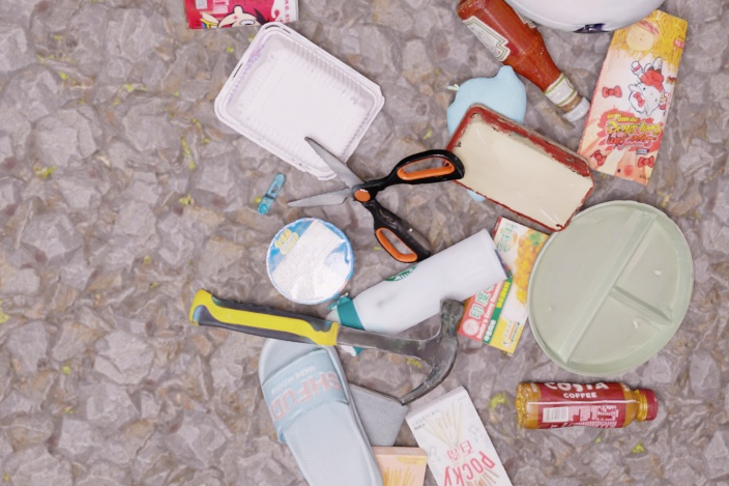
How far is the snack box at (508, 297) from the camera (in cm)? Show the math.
Endpoints: (529, 227), (485, 344)
True size ≈ 15.7 cm
Size in the image = √((529 − 485)² + (344 − 227)²) = 125 px
Focal length ≈ 950 px
Depth = focal length × true size / size in the image = 950 × 15.7 / 125 = 119.3 cm
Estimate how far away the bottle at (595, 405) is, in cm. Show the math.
Endpoints: (515, 405), (658, 405)
True size ≈ 18.1 cm
Size in the image = 658 − 515 = 143 px
Depth = focal length × true size / size in the image = 950 × 18.1 / 143 = 120.2 cm
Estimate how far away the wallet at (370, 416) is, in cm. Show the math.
Endpoints: (368, 387), (325, 471)
True size ≈ 11.6 cm
Size in the image = √((368 − 325)² + (471 − 387)²) = 94 px
Depth = focal length × true size / size in the image = 950 × 11.6 / 94 = 117.2 cm
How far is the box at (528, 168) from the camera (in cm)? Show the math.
Endpoints: (451, 136), (583, 204)
True size ≈ 17.5 cm
Size in the image = √((583 − 451)² + (204 − 136)²) = 148 px
Depth = focal length × true size / size in the image = 950 × 17.5 / 148 = 112.3 cm
